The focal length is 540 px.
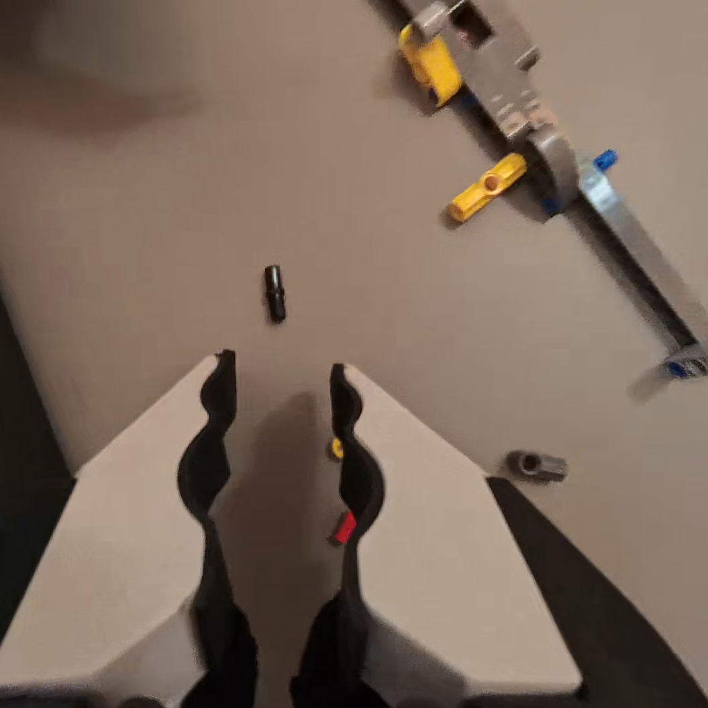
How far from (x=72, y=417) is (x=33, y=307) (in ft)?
0.12

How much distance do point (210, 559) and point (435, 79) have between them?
0.16 meters

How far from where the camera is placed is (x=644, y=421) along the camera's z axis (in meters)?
0.18

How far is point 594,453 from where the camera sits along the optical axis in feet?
0.59

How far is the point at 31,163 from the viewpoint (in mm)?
165

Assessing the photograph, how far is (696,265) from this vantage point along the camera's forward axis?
189 millimetres

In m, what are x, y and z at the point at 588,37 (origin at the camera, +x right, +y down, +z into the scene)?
(0.070, -0.096, 0.193)

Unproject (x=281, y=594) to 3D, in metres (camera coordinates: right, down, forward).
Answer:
(-0.024, 0.076, 0.161)

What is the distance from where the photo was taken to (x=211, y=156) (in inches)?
6.81

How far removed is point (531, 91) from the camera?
0.593ft

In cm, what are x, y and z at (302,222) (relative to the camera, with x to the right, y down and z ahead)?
(-1.8, -4.0, 17.5)

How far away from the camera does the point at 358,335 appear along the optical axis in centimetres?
17.3

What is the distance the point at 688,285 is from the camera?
18.8 centimetres

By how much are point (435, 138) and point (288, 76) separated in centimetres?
5.0

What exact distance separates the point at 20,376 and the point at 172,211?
0.223ft

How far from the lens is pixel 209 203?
0.17m
